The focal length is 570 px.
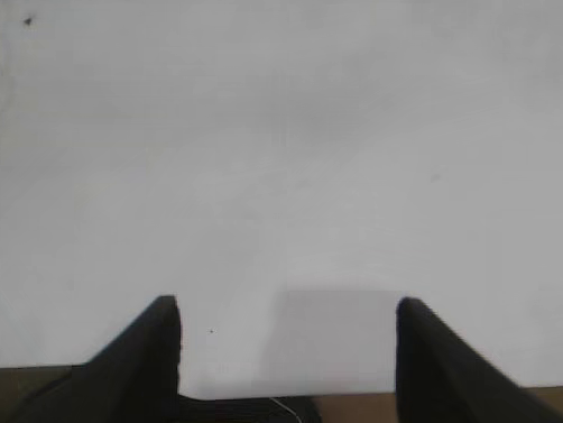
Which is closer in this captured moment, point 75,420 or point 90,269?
point 75,420

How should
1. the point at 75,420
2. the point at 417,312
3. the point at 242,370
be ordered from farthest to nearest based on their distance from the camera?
the point at 242,370, the point at 417,312, the point at 75,420

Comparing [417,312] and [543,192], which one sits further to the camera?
[543,192]

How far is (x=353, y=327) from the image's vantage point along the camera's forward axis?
0.324 m

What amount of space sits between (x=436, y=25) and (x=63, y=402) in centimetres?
32.1

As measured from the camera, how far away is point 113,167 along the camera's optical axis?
35.1 centimetres

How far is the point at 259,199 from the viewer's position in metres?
0.340

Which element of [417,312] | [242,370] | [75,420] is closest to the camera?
[75,420]

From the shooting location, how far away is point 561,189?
0.326 metres

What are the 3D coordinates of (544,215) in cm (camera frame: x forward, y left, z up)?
(32.5, -14.8, -0.2)

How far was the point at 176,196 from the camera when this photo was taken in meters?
0.345

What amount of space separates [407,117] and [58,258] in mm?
224

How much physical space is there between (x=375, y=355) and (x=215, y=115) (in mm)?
168

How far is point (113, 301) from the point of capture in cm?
34.0

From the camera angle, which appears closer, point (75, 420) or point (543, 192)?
point (75, 420)

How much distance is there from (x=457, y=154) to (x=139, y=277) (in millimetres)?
199

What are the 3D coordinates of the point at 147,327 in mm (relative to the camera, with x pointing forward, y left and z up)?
(105, 24, -21)

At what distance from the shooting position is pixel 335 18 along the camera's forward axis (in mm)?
349

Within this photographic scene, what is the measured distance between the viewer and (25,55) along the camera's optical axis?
0.365 meters

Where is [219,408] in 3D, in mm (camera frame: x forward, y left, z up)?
(326, 34, -109)

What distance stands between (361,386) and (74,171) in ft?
0.692

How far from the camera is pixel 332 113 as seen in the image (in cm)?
34.3

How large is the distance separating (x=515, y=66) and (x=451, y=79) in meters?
0.038
